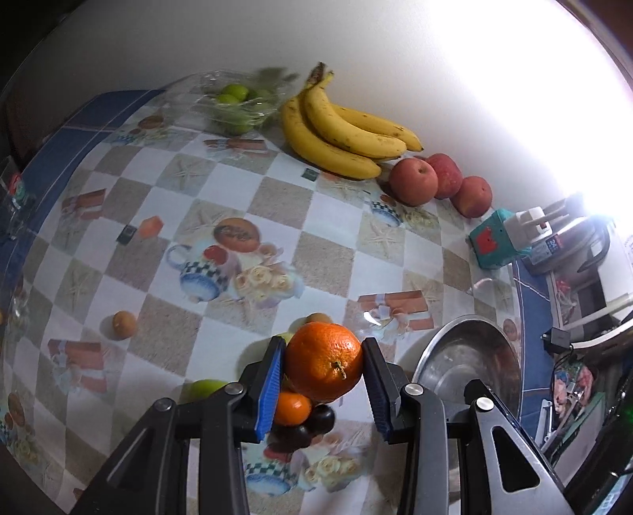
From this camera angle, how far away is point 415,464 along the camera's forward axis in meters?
0.044

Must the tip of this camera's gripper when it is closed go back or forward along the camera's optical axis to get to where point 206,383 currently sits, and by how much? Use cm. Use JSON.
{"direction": "forward", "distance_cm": 3.7}

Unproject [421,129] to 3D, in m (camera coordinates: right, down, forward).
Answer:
(0.182, -0.269, 0.352)

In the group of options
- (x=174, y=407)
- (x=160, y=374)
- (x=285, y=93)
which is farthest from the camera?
(x=285, y=93)

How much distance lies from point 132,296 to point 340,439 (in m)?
0.253

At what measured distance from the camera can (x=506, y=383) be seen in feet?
0.870

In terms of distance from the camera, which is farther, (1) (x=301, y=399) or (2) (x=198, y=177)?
(2) (x=198, y=177)

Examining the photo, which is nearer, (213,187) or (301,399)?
(301,399)

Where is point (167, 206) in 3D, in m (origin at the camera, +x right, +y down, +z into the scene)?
(-0.180, -0.084, 0.236)

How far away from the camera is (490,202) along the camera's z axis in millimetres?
349

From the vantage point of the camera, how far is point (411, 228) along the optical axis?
0.326 metres

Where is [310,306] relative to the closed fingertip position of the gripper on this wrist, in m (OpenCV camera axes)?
(-0.010, -0.007, 0.114)

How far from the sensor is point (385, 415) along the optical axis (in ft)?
0.225

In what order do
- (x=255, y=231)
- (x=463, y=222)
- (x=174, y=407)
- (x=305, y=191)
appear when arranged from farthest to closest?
(x=463, y=222), (x=305, y=191), (x=255, y=231), (x=174, y=407)

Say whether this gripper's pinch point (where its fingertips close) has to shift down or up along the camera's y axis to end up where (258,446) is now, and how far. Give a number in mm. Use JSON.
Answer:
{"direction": "down", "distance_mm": 117}

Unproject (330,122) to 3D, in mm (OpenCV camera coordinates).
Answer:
(13, -207, 274)

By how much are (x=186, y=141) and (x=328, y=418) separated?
1.287ft

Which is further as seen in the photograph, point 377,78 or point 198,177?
point 377,78

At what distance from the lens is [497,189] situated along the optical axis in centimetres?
40.7

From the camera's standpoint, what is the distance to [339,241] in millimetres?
282

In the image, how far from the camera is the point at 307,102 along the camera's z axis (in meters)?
0.270

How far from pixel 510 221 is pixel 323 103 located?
312 millimetres

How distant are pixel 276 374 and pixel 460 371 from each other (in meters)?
0.277

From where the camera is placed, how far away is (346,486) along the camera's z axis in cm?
18.1

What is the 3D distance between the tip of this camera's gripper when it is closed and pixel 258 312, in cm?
11.4

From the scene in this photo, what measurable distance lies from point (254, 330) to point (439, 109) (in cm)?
44.7

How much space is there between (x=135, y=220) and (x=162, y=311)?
0.395ft
